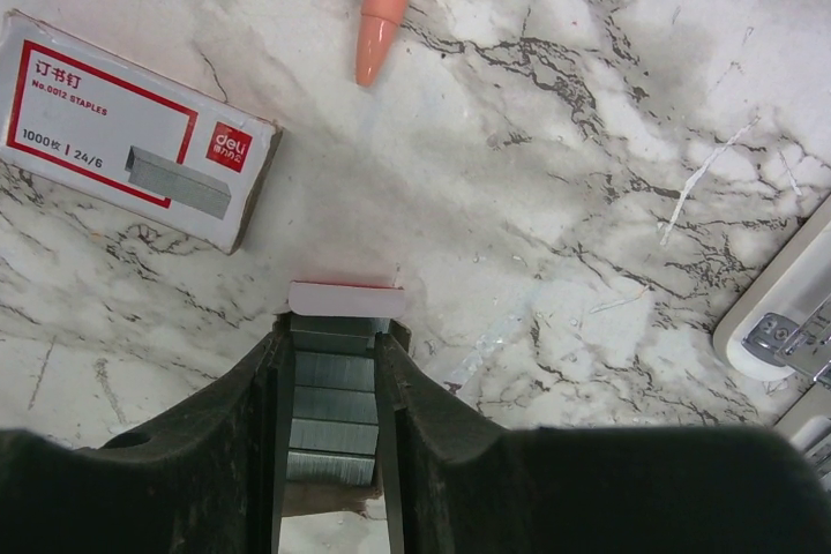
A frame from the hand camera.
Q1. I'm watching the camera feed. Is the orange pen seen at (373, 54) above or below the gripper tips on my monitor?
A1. Above.

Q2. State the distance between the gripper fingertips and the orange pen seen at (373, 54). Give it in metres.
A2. Approximately 0.080 m.

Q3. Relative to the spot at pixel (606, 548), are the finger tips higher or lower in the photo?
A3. Higher.

